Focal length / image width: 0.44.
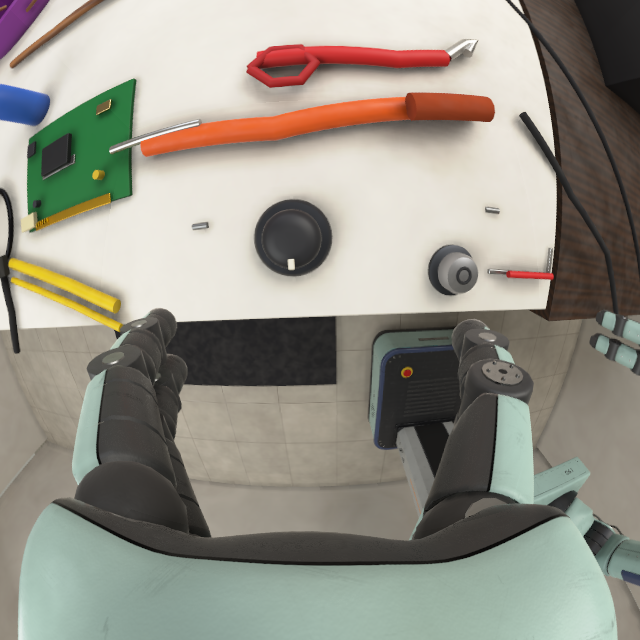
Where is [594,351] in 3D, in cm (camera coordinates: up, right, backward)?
(-19.8, 172.9, -115.0)

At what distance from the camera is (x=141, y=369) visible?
0.276ft

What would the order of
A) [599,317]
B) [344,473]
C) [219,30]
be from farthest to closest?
[344,473]
[219,30]
[599,317]

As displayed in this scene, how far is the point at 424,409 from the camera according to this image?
3.686 feet

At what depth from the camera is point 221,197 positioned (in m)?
0.360

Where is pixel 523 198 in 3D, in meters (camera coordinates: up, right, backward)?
(0.205, 0.343, -0.353)

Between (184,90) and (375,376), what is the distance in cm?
115.1

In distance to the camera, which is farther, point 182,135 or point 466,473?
point 182,135

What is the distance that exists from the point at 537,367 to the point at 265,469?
6.106 ft

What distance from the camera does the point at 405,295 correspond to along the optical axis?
41.3cm

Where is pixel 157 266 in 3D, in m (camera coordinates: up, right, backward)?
(0.086, -0.261, -0.392)

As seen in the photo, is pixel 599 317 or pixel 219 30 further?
pixel 219 30

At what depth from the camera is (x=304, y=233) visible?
13.28 inches

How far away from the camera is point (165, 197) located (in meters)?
0.355

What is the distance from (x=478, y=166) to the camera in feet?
1.116

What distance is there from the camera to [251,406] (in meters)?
1.422

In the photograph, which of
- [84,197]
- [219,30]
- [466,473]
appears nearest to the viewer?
[466,473]

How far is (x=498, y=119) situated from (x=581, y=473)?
849 millimetres

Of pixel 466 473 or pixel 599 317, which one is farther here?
pixel 599 317

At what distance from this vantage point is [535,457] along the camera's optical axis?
1.580 metres

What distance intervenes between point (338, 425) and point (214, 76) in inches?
60.60

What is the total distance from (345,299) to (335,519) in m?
1.606

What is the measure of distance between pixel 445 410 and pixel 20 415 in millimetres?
3357
